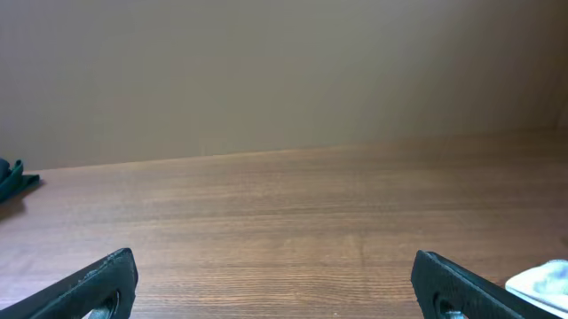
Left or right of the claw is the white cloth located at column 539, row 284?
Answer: right
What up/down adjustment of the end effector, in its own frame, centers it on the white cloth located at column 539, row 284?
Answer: 5.7 in down
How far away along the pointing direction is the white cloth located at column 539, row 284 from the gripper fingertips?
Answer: 4.8 in
